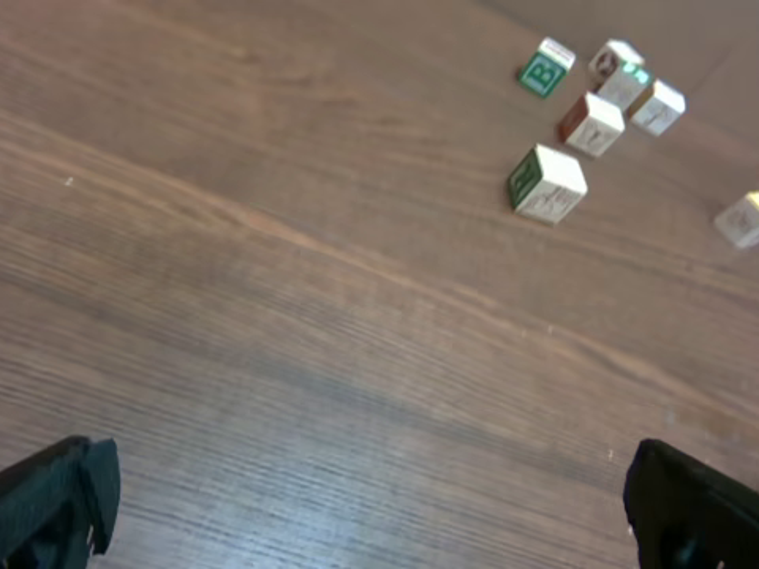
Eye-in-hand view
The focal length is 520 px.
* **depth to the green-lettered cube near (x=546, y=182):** 12 in.
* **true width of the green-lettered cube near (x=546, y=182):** 2 in.
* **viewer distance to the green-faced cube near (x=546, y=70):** 16 in.
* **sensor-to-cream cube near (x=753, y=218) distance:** 15 in.
